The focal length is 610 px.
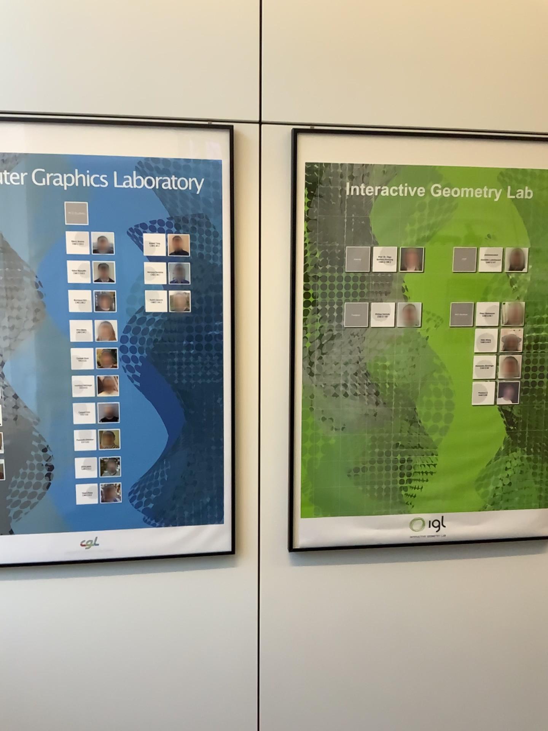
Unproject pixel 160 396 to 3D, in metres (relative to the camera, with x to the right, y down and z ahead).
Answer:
(-0.34, 0.12, 1.83)

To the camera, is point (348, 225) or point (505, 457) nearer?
point (348, 225)

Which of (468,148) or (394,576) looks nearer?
(468,148)

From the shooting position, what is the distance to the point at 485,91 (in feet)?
6.09

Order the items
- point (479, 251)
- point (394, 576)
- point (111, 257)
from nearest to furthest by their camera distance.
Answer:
point (111, 257), point (479, 251), point (394, 576)

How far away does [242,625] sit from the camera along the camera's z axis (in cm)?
198

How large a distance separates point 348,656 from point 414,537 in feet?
1.54

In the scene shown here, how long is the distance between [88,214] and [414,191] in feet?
3.15

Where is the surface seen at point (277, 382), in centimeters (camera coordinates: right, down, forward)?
(1, 8, 189)

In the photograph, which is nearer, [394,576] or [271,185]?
[271,185]

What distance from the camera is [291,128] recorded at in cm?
179

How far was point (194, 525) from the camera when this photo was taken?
1896mm

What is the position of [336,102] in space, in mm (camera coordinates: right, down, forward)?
(189, -752, 1800)

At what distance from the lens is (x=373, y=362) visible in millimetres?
1895

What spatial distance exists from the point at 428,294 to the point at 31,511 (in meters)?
1.38

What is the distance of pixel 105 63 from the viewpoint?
67.0 inches

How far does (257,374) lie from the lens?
1.88 metres

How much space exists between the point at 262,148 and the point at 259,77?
0.65 feet

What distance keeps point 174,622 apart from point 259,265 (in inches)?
45.8

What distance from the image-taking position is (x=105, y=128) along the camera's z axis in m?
1.72

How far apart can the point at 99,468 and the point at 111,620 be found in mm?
500

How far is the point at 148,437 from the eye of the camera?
1838mm

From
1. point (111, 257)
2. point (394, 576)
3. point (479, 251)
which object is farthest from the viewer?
point (394, 576)
